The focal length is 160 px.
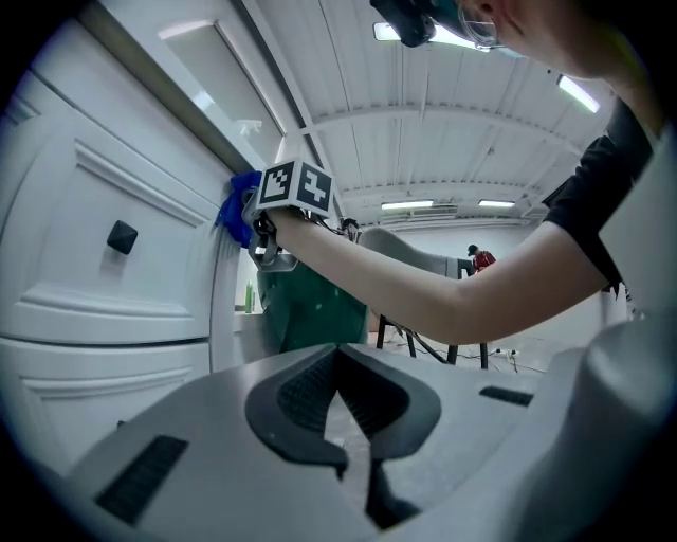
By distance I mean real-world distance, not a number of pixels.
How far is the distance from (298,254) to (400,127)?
2829 millimetres

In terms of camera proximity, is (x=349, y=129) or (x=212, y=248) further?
(x=349, y=129)

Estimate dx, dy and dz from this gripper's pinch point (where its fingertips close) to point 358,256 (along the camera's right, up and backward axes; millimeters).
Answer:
(19, 68, -90)

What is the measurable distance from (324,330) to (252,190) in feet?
2.249

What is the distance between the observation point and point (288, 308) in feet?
2.573

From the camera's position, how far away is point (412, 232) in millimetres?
3904

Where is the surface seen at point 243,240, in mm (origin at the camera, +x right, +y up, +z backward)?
(-188, 56, -295)

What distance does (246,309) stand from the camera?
0.971 metres

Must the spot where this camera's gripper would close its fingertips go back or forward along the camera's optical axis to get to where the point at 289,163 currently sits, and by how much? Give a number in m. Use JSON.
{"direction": "forward", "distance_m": 0.064}

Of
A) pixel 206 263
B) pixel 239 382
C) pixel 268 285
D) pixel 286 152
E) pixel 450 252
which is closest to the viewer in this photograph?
pixel 239 382

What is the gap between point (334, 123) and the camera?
171.7cm

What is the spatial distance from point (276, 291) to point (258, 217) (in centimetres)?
62.9

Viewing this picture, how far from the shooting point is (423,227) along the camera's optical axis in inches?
150.29

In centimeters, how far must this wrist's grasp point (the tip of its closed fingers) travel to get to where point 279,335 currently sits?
89.8

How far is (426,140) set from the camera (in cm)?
199.0

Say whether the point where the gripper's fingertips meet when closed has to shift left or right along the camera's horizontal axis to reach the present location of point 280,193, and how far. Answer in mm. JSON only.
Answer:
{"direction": "left", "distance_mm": 75}

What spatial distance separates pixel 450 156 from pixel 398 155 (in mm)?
1007

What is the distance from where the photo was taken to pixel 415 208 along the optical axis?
3709mm

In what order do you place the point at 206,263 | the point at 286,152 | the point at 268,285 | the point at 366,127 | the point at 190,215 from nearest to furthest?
the point at 190,215 < the point at 206,263 < the point at 268,285 < the point at 286,152 < the point at 366,127

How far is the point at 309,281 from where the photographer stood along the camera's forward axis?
0.711 m

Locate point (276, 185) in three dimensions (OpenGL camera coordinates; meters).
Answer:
(-0.075, 0.104, -0.180)

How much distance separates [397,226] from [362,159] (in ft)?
6.663

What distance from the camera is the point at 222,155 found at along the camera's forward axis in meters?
0.226

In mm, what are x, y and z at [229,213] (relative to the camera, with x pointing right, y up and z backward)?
(-196, 101, -251)

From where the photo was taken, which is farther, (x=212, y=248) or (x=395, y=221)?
(x=395, y=221)

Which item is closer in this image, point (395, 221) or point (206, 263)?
point (206, 263)

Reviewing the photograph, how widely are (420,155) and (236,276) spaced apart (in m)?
3.330
